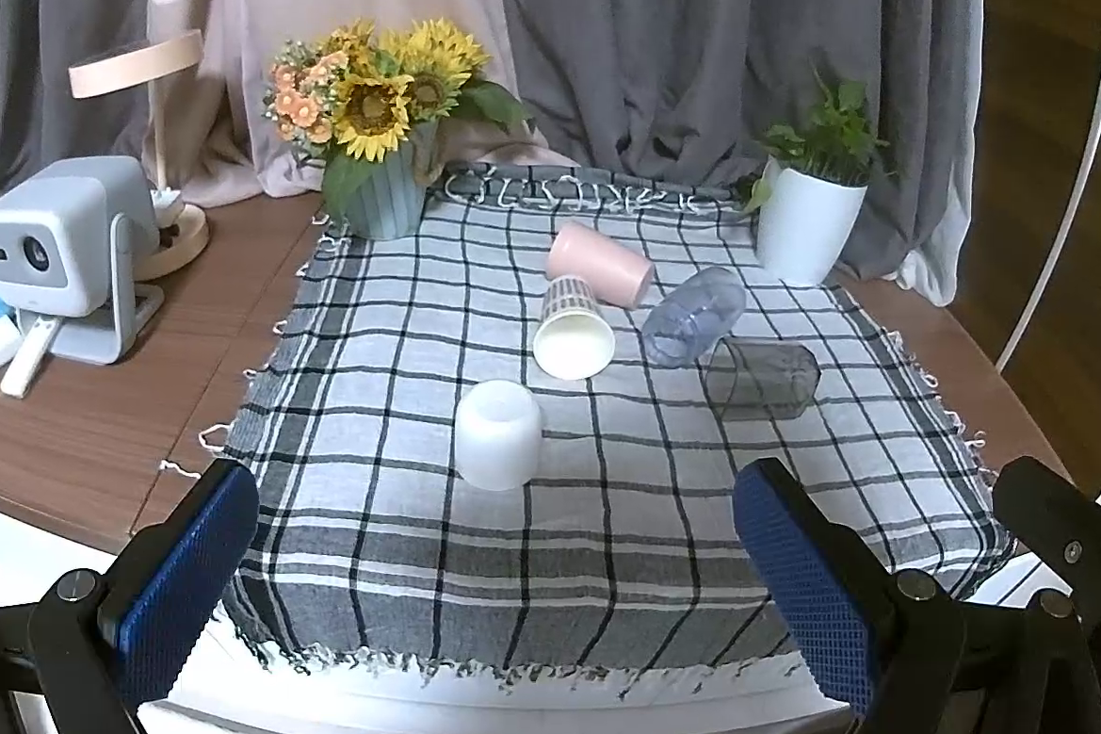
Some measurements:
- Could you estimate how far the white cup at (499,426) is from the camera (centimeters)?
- 39.2cm
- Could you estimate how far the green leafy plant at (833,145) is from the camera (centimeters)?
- 58.8cm
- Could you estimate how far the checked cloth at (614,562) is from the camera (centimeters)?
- 36.2cm
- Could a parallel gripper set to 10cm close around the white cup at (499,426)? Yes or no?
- yes
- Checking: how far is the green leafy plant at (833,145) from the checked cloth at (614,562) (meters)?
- 0.535m
